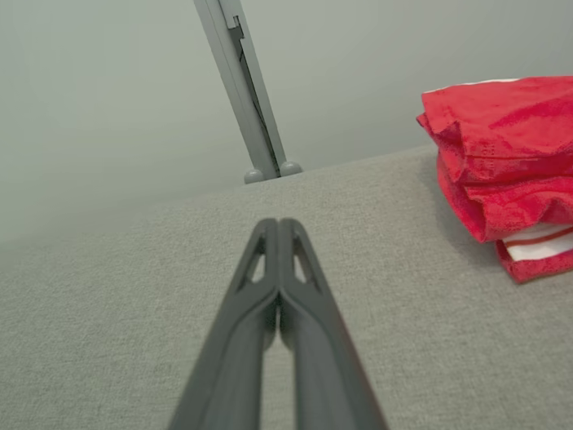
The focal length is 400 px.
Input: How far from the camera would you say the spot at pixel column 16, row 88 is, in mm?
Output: 697 millimeters
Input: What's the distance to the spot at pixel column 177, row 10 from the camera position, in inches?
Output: 24.2 inches
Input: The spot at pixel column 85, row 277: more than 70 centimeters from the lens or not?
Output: no
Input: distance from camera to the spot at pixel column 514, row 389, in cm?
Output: 19.1 centimeters
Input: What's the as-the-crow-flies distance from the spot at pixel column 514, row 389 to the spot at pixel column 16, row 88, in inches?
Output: 33.0 inches
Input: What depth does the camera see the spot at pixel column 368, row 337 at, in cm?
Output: 23.3 centimeters
